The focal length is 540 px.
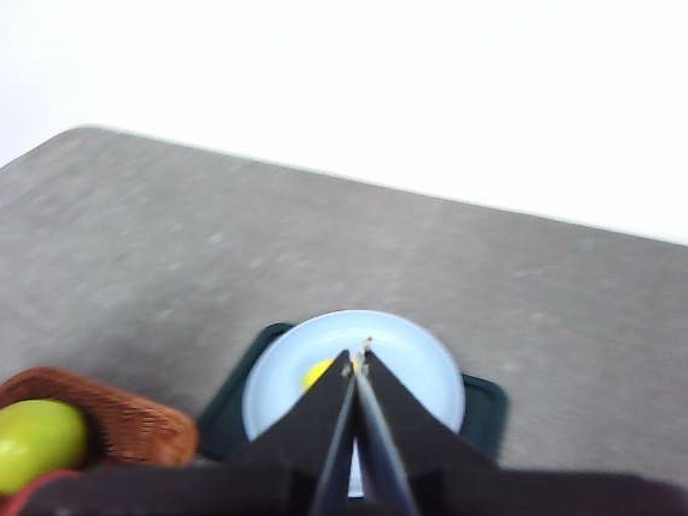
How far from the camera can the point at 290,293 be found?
0.639 m

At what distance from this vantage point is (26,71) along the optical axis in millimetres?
964

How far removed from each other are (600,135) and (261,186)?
0.465 meters

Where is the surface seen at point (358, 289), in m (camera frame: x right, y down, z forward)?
(0.017, 0.037, 0.640)

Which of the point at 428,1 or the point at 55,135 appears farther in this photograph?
the point at 55,135

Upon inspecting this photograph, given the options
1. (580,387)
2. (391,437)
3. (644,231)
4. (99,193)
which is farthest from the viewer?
(99,193)

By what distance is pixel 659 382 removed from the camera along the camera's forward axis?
1.726ft

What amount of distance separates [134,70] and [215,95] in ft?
0.488

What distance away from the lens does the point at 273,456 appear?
81mm

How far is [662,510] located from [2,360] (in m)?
0.661

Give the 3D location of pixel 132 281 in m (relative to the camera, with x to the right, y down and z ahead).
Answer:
(-0.258, 0.029, 0.665)

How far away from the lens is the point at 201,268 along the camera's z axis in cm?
67.9

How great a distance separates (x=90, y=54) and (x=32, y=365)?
546 mm

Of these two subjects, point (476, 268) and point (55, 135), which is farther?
point (55, 135)

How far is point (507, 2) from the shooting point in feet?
1.960

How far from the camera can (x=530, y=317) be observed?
597mm

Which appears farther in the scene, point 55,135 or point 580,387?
point 55,135

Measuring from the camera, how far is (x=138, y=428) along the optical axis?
46.2cm

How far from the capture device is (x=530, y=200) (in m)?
0.732

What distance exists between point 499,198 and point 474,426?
14.33 inches

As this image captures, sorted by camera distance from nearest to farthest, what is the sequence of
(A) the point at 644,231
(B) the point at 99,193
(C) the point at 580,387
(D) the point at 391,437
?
(D) the point at 391,437, (C) the point at 580,387, (A) the point at 644,231, (B) the point at 99,193

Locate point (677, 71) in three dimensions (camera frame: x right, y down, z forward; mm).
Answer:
(355, -199, 569)

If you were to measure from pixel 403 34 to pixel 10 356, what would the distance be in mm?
578
